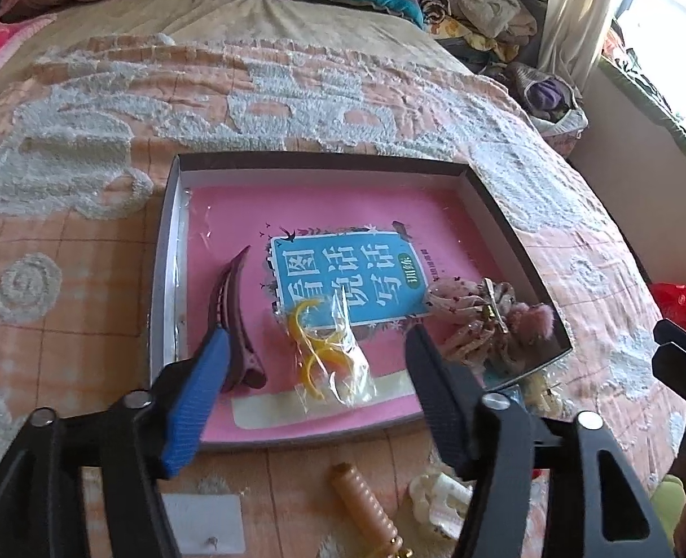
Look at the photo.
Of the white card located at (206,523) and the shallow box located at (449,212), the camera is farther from the shallow box.
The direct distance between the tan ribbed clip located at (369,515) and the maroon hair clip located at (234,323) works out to 141 mm.
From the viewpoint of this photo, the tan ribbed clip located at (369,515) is 168 mm away.
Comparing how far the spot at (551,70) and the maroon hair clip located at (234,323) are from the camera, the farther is the spot at (551,70).
